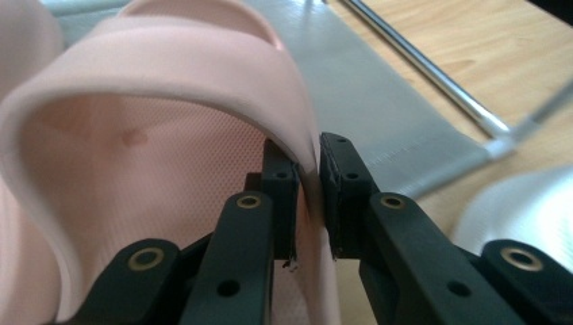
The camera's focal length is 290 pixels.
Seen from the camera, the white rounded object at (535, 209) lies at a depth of 111 millimetres.
